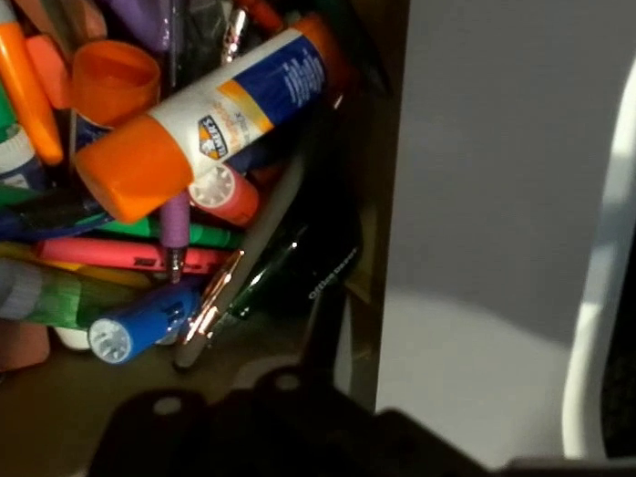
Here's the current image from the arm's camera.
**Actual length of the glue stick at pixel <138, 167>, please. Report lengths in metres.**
0.098m

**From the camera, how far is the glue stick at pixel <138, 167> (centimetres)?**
20.8cm

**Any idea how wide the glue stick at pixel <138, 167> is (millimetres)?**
26mm

